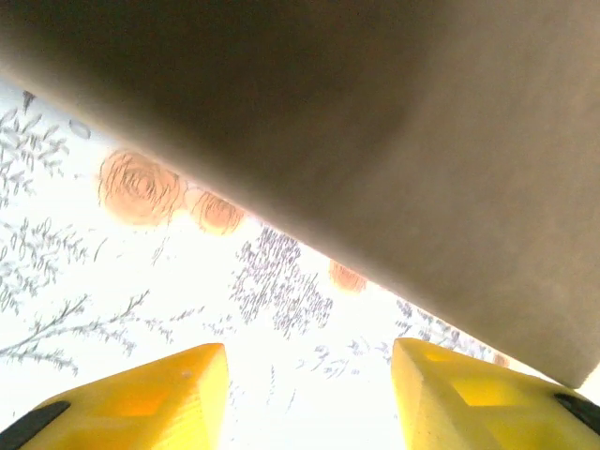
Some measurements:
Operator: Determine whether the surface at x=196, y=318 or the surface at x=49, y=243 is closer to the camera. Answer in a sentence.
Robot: It looks like the surface at x=49, y=243 is nearer.
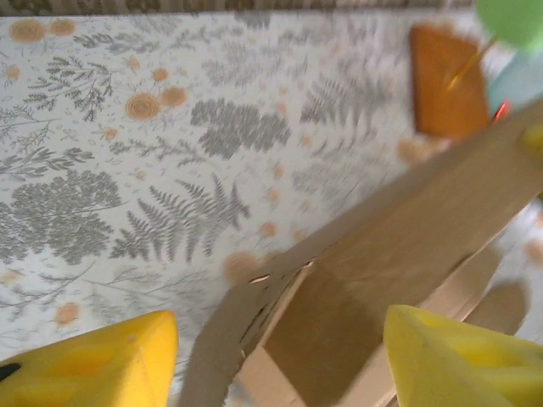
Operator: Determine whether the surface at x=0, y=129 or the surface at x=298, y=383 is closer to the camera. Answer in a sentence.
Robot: It looks like the surface at x=298, y=383 is nearer.
